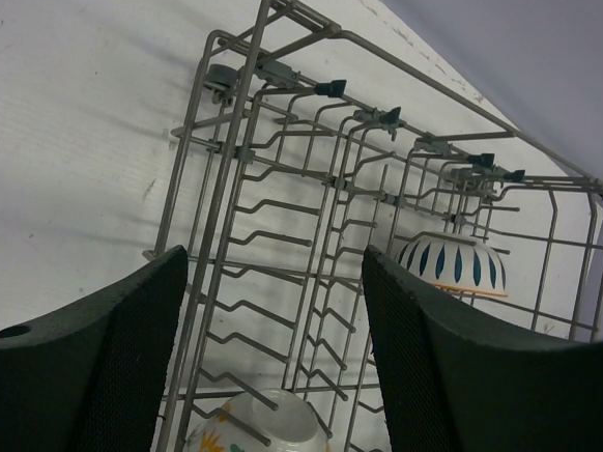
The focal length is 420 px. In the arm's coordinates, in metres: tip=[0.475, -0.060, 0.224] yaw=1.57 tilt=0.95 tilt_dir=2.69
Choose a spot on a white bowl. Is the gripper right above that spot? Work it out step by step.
White bowl: at (455, 262)
Where the gripper would land: (143, 238)
Error right in the image ≈ 0.254 m
Error up in the image ≈ -0.025 m
Image right, in the arm's axes = (cos(yaw), sin(yaw)) = (cos(1.57), sin(1.57)) = (0.001, 1.000)
Image up, in the arm's axes = (-sin(yaw), cos(yaw)) = (-1.000, 0.001)
Move = error right × image right + error up × image up = 0.254 × (0.001, 1.000) + (-0.025) × (-1.000, 0.001) = (0.025, 0.254) m
Target = tip + move = (0.475, -0.060) + (0.025, 0.254) = (0.500, 0.194) m
Distance to move = √(0.025² + 0.254²) = 0.255 m
Lined up (within 0.02 m)? 0.255 ≥ 0.02, so no
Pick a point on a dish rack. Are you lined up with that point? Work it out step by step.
Dish rack: at (346, 174)
Where the gripper would land: (143, 238)
Error right in the image ≈ 0.180 m
Error up in the image ≈ 0.056 m
Image right, in the arm's axes = (cos(yaw), sin(yaw)) = (cos(1.57), sin(1.57)) = (0.001, 1.000)
Image up, in the arm's axes = (-sin(yaw), cos(yaw)) = (-1.000, 0.001)
Move = error right × image right + error up × image up = 0.180 × (0.001, 1.000) + 0.056 × (-1.000, 0.001) = (-0.056, 0.180) m
Target = tip + move = (0.475, -0.060) + (-0.056, 0.180) = (0.419, 0.120) m
Distance to move = √((-0.056)² + 0.180²) = 0.189 m
Lined up (within 0.02 m)? 0.189 ≥ 0.02, so no
